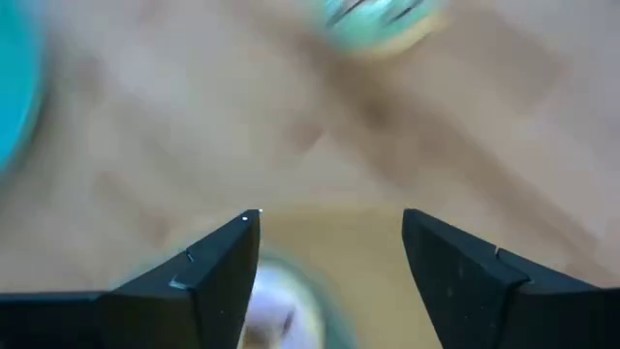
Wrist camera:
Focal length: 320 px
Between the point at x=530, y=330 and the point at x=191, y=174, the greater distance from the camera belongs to the point at x=191, y=174.
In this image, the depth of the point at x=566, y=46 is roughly 199 mm.
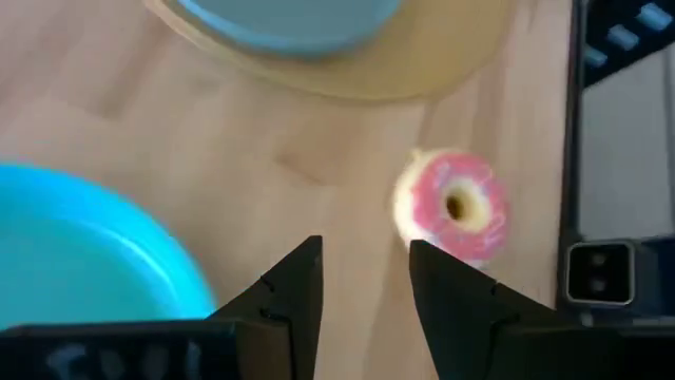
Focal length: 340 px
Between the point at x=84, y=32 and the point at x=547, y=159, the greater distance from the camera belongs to the point at x=547, y=159.
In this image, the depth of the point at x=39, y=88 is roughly 186 mm.
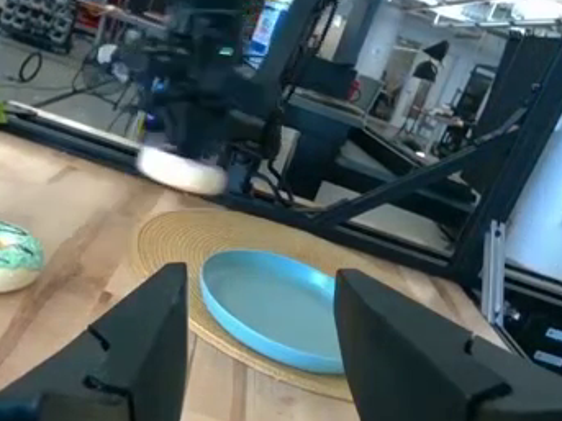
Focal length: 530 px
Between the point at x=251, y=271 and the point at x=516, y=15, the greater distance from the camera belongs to the point at x=516, y=15.
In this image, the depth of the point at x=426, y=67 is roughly 3876 mm.
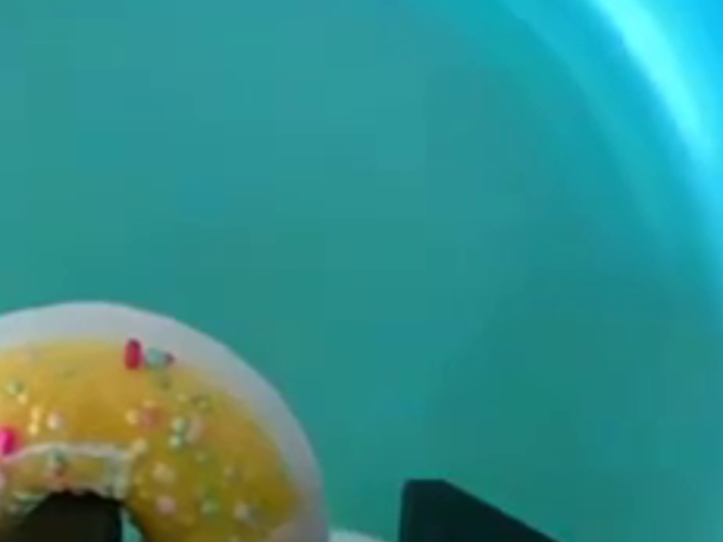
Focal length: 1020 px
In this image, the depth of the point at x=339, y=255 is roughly 171 mm.
